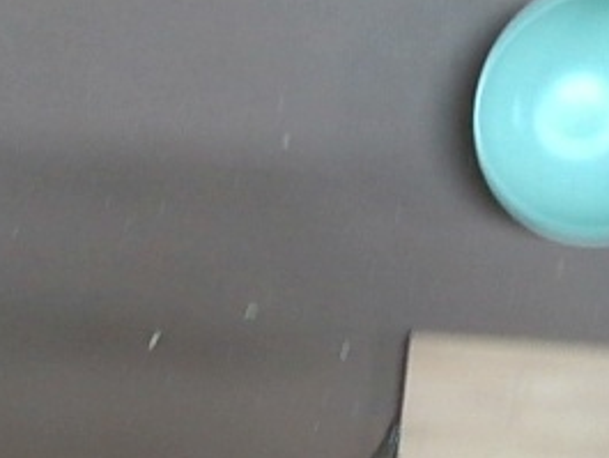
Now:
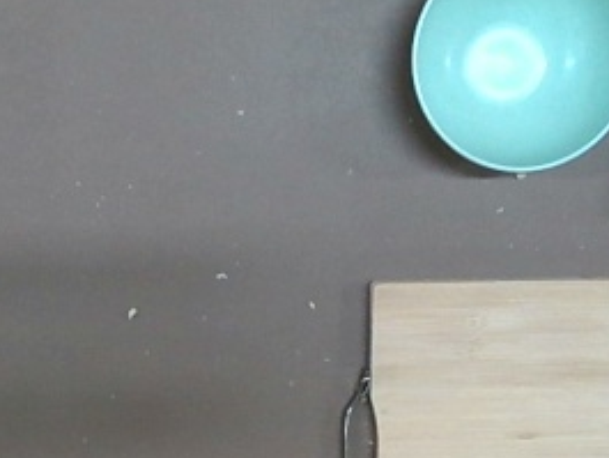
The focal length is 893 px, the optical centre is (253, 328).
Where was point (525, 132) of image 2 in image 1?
[593, 192]
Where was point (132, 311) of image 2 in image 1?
[154, 338]
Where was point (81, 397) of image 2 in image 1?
[96, 419]
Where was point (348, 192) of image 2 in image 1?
[394, 234]
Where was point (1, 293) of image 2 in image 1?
[21, 306]
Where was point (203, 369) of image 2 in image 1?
[224, 404]
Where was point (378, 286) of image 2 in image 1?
[417, 337]
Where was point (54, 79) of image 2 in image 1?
[90, 88]
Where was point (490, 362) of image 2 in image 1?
[531, 431]
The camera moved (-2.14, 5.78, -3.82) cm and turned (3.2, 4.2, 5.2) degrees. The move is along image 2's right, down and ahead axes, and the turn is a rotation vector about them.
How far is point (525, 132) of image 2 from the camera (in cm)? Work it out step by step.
Match in image 1: (593, 192)
Lens distortion: small
Corrected for the turn = (593, 192) rotated by (-3.2, -4.2, -5.2) degrees = (507, 219)
Parallax in y = 219 − 132 = 87 px
Pixels from centre = 219 − 328 = -109 px
Depth = (focal length × move down − pixels from centre × move ahead) / parallax = (893 × 5.78 − (-109) × (-3.82)) / 87 = (5161.54 − 416.38) / 87 = 4745.16 / 87 = 54.5 cm
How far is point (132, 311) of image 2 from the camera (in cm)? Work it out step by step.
Match in image 1: (154, 338)
Lens distortion: small
Corrected for the turn = (154, 338) rotated by (-3.2, -4.2, -5.2) degrees = (90, 400)
Parallax in y = 400 − 311 = 89 px
Pixels from centre = 400 − 328 = 72 px
Depth = (focal length × move down − pixels from centre × move ahead) / parallax = (893 × 5.78 − 72 × (-3.82)) / 89 = (5161.54 − (-275.04)) / 89 = 5436.58 / 89 = 61.1 cm
